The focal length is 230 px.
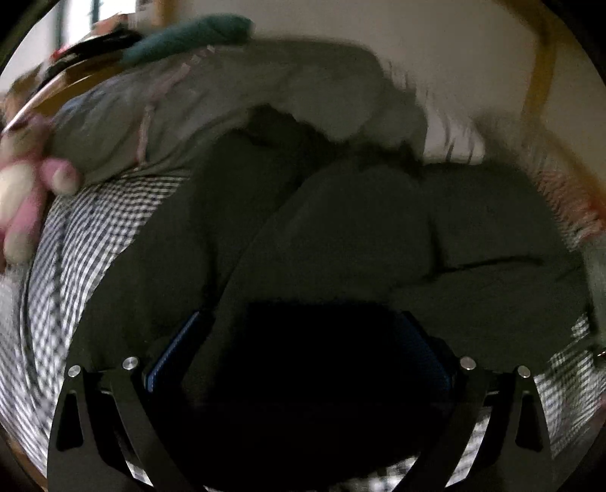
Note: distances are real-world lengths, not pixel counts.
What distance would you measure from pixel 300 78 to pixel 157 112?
313mm

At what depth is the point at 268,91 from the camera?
1.239 ft

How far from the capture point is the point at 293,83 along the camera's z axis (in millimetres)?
393

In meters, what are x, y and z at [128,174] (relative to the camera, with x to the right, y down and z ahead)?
(-0.333, -0.149, 0.333)

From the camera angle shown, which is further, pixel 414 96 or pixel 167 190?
pixel 414 96

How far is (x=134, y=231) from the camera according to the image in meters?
0.248

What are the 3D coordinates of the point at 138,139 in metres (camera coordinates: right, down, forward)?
(-0.339, -0.233, 0.349)

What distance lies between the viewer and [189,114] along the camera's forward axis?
0.354 meters

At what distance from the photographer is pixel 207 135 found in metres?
0.361

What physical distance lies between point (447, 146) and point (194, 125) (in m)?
0.513

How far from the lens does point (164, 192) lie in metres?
0.302

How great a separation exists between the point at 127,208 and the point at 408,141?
19.87 inches

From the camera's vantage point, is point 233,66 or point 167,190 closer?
point 167,190

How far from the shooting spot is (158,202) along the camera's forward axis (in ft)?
0.943

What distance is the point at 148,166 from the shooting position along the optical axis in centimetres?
34.8

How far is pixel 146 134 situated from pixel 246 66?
0.292m

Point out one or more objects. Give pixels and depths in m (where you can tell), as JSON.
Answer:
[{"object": "teal cushion", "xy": [189, 38]}, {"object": "black-and-white checked bedsheet", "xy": [87, 242]}, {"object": "grey duvet", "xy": [235, 98], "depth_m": 0.366}, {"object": "large dark olive garment", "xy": [341, 235]}, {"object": "pink-and-white plush toy", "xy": [27, 189]}]
